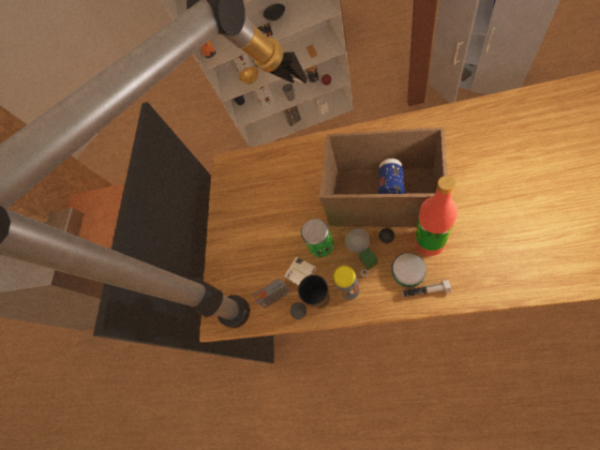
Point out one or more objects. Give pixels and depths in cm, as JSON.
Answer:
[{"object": "box", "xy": [299, 271], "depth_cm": 90.3}, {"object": "cup", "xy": [314, 291], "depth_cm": 89.1}, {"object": "bottle", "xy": [436, 218], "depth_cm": 68.8}]

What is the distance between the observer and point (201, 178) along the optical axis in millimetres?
1242

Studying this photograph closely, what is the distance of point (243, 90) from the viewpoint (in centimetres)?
197.6

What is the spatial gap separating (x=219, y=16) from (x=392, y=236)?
2.065 ft

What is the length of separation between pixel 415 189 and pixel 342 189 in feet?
0.70

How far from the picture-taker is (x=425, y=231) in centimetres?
74.7

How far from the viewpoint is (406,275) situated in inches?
32.31

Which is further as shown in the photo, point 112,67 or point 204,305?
point 204,305

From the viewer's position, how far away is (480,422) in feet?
4.60

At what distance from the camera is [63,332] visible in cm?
210.8

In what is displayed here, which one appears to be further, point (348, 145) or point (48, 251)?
point (348, 145)

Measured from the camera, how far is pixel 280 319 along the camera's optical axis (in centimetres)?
88.6

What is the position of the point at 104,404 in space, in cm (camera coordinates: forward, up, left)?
(183.8, -101.0, 110.0)

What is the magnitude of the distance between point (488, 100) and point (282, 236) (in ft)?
2.52

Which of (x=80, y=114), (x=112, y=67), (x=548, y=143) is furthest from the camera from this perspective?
(x=548, y=143)

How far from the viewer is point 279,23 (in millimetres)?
1788

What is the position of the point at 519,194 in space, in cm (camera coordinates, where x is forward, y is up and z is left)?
(87.3, 8.1, -58.7)

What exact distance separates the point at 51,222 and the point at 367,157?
53.14 inches
